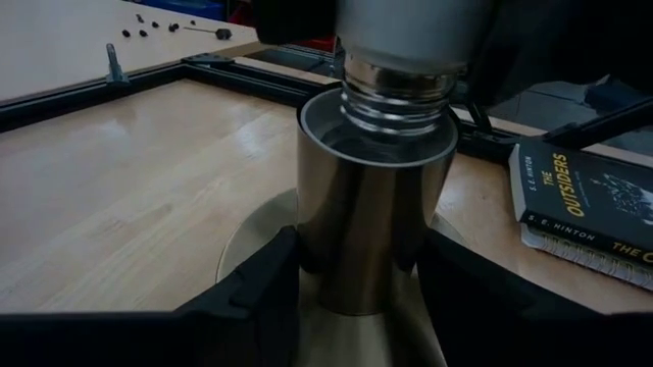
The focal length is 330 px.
the shiny socket located at (371,213) z-depth ... 0.08 m
the surface at (263,295) z-depth ... 0.06 m
distance from camera to the surface at (88,77) ... 0.46 m
the surface at (402,113) distance from lens ... 0.07 m
estimated depth of the surface at (186,66) ... 0.52 m
the surface at (167,67) camera depth ... 0.51 m
nearer the camera, the surface at (118,180) or the surface at (269,298) ... the surface at (269,298)
